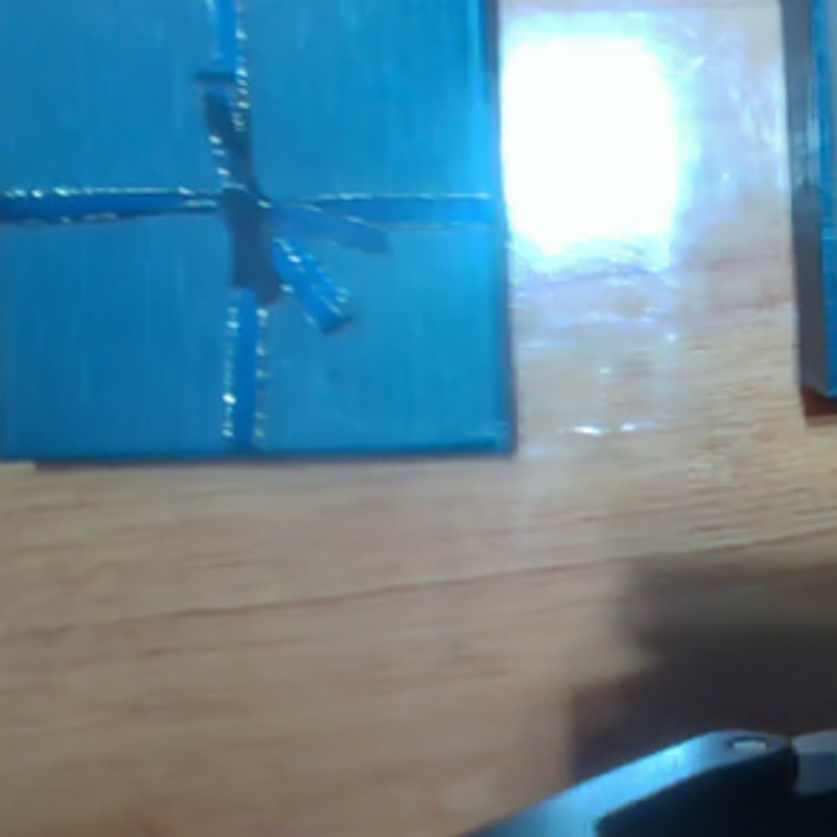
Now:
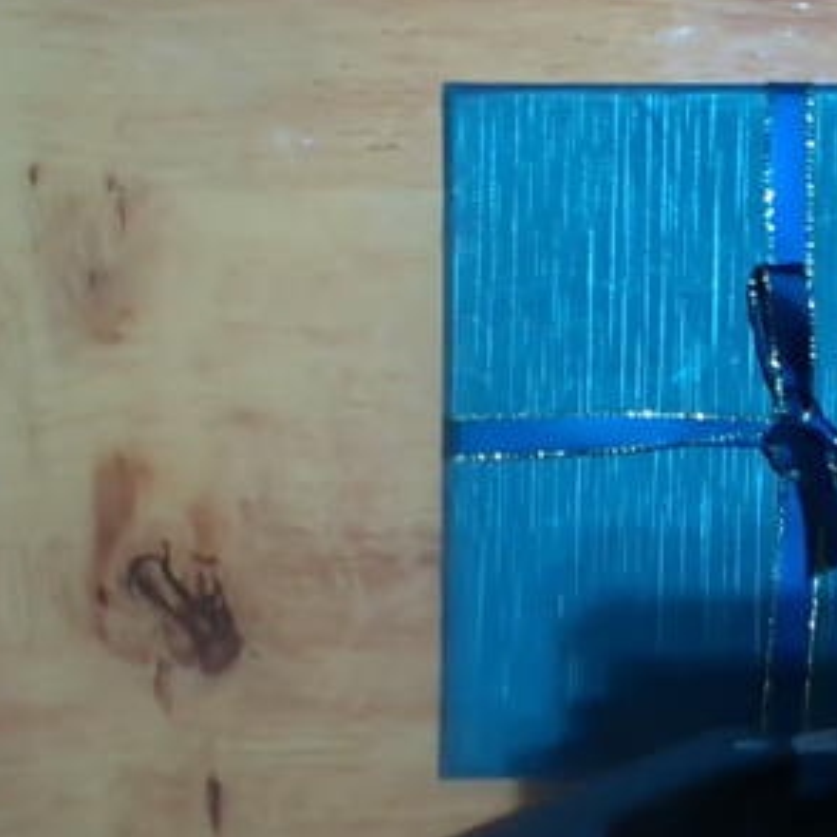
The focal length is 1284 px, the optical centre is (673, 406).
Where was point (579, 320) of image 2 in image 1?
[75, 120]
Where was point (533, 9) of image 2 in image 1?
out of view
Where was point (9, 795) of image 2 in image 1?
out of view
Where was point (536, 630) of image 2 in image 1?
[56, 351]
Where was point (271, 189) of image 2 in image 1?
out of view
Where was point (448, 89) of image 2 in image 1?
out of view
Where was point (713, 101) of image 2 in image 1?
out of view
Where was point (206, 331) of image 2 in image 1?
out of view
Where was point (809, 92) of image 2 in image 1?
out of view
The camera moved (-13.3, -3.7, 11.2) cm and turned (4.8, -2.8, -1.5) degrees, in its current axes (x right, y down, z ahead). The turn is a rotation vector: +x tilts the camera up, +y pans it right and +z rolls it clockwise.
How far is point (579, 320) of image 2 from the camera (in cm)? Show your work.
In image 1: (75, 120)
Lens distortion: small
Corrected for the turn = (75, 120) rotated by (-4.8, 2.8, 1.5) degrees = (164, 222)
Shift in x = 164 − 579 = -415 px
Pixels from centre = 164 − 673 = -509 px
Depth = (focal length × move right − pixels from centre × move ahead) ÷ shift = (1284 × (-13.3) − (-509) × 11.2) ÷ (-415) = (-17077.2 − (-5700.8)) ÷ (-415) = -11376.4 ÷ (-415) = 27.4 cm
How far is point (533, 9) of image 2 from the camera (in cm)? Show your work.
In image 1: out of view, so can't triangulate
Estimated depth ≈ 31.3 cm
